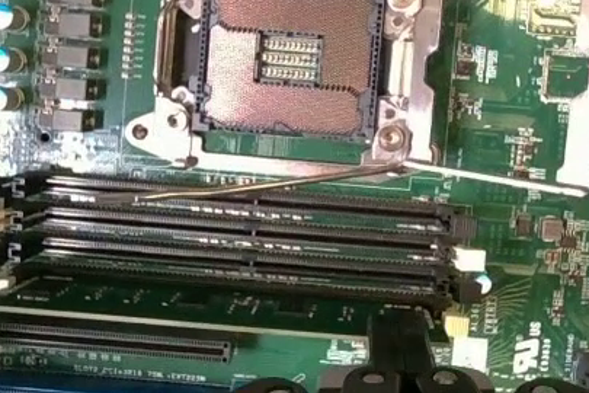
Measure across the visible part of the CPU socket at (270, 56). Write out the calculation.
Actual size ≈ 6.4 cm
Edge pixels: (185, 51), (378, 64)
Size in the image = √((378 − 185)² + (64 − 51)²) = 193 px
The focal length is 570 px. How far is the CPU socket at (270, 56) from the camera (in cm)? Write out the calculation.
Distance from the camera = focal length × actual size / size in the image = 570 × 6.4 / 193 = 18.9 cm
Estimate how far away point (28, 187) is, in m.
0.178
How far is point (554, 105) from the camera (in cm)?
19.1
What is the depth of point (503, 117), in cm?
19.1
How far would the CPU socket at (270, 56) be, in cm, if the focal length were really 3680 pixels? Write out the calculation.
Distance from the camera = focal length × actual size / size in the image = 3680 × 6.4 / 193 = 122.0 cm
